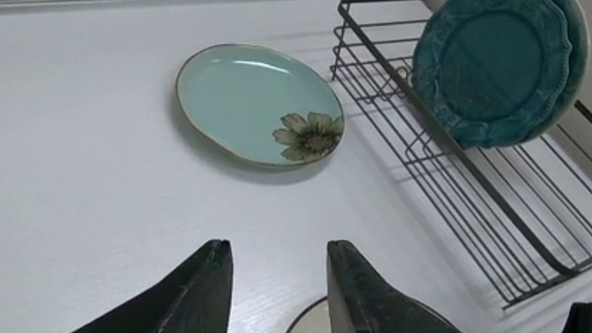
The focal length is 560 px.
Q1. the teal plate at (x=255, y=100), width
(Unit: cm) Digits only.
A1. 19.7

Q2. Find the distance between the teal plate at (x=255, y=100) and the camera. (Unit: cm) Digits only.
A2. 66.0

